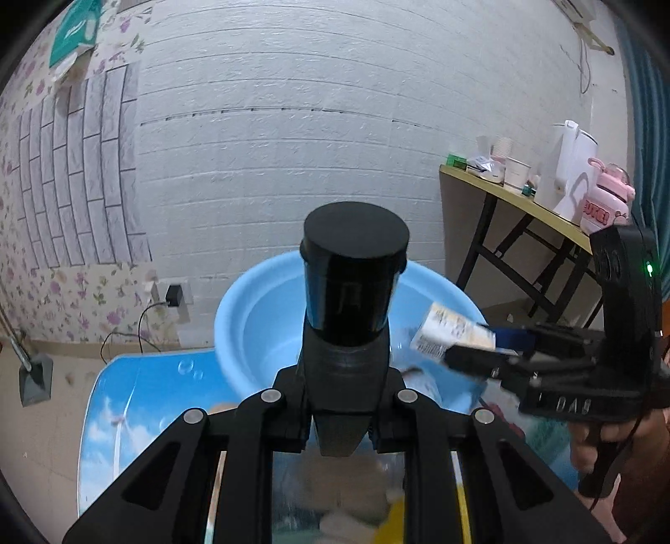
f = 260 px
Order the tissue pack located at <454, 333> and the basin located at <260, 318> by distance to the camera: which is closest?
the tissue pack
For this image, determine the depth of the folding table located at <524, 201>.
roughly 44.9 cm
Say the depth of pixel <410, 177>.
roughly 71.9 cm
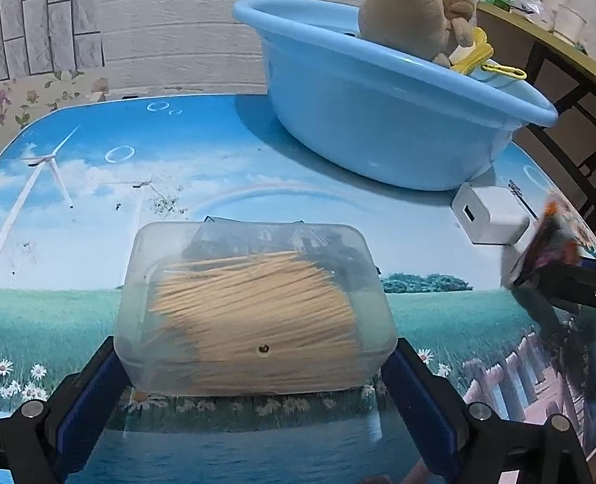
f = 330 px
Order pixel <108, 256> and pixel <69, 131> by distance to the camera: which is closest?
pixel <108, 256>
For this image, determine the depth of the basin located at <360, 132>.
roughly 17.7 cm
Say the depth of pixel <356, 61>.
roughly 13.6 cm
